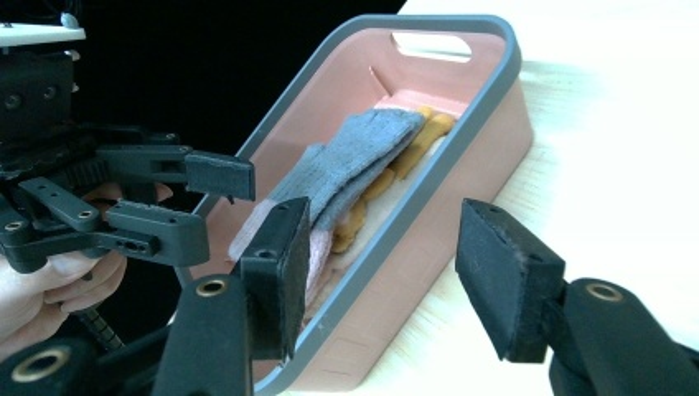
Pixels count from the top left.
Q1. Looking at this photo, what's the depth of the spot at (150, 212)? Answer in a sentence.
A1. It's roughly 5.8 inches from the lens.

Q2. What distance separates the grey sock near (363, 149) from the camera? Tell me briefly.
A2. Approximately 9.4 inches.

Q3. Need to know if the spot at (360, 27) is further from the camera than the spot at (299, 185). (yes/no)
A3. yes

